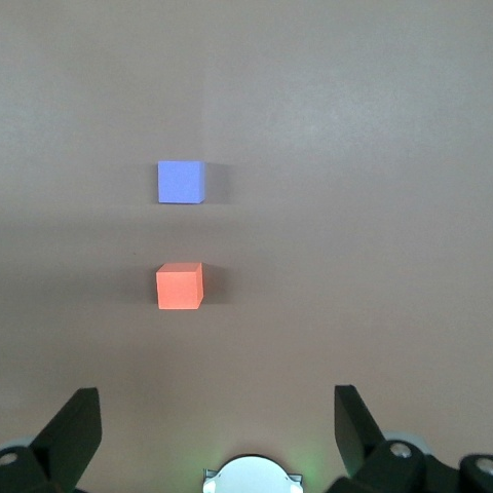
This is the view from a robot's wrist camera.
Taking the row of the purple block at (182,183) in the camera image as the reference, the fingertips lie below it.
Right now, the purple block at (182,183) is 0.45m from the gripper tips.
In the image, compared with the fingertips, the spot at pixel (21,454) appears lower.
